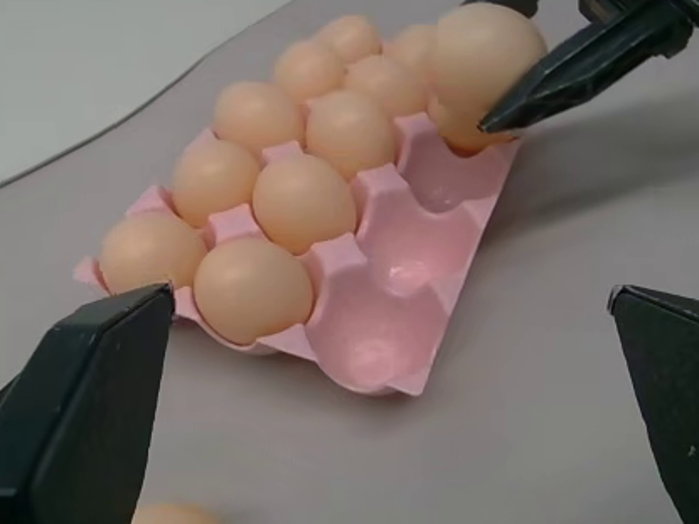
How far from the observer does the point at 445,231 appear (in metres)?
0.269

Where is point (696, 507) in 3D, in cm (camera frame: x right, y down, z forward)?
(4.3, 3.1, 8.2)

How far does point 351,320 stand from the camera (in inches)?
9.57

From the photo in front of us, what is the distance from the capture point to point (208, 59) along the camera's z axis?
422mm

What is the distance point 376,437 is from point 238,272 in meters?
0.072

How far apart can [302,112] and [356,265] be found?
0.103 m

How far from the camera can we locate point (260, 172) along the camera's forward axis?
0.273 metres

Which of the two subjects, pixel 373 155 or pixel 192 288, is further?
pixel 373 155

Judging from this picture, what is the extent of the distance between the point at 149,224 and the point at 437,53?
0.136m

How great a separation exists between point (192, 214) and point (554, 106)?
0.147m

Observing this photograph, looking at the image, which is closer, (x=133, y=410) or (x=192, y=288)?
(x=133, y=410)

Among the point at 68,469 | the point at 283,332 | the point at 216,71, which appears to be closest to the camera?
the point at 68,469

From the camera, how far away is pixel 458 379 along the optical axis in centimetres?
24.1

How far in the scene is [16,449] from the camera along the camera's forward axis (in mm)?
60

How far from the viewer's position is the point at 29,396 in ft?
0.216

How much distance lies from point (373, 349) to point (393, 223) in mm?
57

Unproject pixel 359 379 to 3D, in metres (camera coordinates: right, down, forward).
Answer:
(0.003, 0.041, 0.228)

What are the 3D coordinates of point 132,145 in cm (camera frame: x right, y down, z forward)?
(-11.5, -6.2, 34.9)

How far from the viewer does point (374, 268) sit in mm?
263

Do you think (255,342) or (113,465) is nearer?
(113,465)

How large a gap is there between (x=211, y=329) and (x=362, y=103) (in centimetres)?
12.4

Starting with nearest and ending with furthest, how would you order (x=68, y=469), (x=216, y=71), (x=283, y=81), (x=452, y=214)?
(x=68, y=469), (x=452, y=214), (x=283, y=81), (x=216, y=71)

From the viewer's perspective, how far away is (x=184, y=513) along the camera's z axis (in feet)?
0.583
